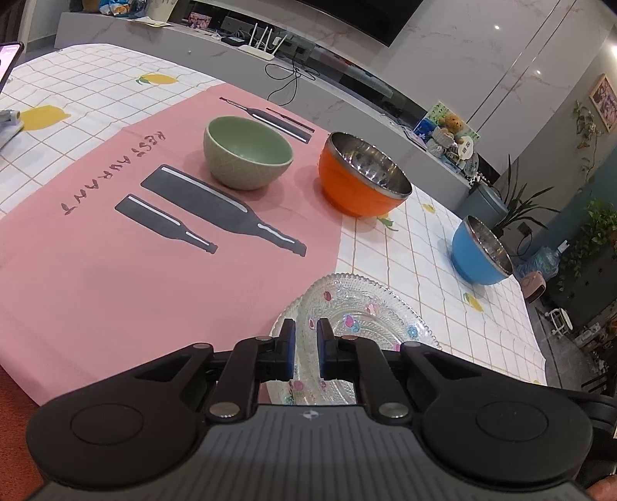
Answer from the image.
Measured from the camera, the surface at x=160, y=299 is one hundred eighty-four millimetres away.
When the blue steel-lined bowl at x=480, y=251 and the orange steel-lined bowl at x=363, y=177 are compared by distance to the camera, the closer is the orange steel-lined bowl.
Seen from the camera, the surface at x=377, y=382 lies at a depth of seventy-one millimetres.
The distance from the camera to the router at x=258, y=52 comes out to one thousand two hundred fifty-nine millimetres.
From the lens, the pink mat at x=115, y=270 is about one hundred seventy-seven millimetres away.
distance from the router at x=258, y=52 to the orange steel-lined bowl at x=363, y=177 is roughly one thousand four hundred forty-two millimetres
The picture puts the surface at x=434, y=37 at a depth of one thousand one hundred ninety millimetres.
